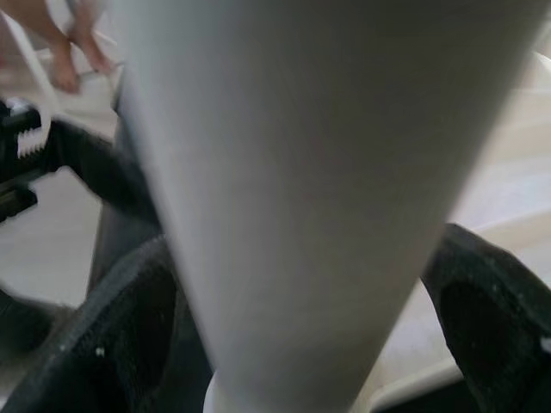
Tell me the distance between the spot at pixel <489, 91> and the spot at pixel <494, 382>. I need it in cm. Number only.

5.1

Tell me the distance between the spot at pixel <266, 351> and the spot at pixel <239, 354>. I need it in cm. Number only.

0.8

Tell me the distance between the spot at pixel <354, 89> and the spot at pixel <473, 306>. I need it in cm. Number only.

5.1

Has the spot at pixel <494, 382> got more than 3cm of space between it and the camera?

yes

